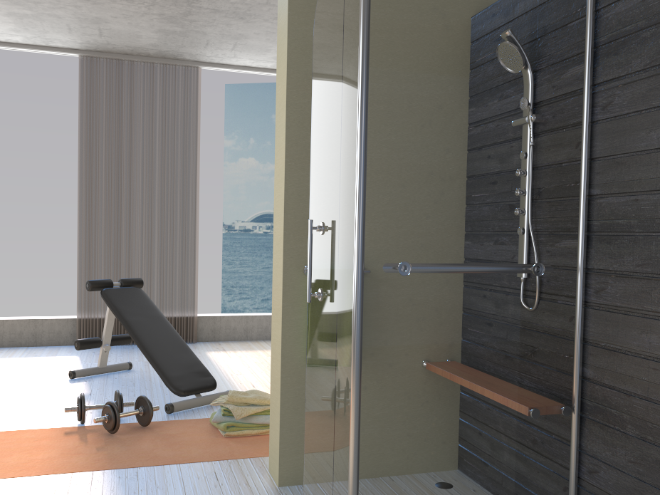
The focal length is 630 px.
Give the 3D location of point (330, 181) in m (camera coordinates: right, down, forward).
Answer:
(0.00, -0.23, 2.19)

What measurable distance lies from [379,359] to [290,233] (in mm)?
935

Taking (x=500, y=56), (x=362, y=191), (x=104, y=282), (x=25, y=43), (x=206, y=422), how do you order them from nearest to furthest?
(x=362, y=191), (x=500, y=56), (x=206, y=422), (x=104, y=282), (x=25, y=43)

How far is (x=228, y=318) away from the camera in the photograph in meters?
6.43

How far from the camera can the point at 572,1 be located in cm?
214

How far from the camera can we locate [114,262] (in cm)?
601

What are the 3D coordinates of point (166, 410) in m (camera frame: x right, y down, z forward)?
(-0.99, 0.99, 3.80)

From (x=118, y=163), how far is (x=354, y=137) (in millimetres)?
4567

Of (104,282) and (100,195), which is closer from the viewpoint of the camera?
(104,282)

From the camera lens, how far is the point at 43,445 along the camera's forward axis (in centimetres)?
320

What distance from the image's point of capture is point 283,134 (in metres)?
2.76

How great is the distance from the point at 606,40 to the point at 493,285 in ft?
2.96

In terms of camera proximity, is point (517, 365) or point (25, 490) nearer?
point (517, 365)

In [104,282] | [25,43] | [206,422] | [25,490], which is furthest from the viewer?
[25,43]

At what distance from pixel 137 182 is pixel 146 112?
69cm

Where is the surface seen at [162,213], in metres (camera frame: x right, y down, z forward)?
(-1.63, -0.33, 6.13)

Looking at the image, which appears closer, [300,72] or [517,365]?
[517,365]

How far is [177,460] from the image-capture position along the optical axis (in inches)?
120

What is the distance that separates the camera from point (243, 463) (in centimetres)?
303

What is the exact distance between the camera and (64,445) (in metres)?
3.21

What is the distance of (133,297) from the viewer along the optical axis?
4.58 meters

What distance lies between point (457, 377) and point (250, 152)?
35615mm

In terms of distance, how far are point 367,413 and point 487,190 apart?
0.81 m
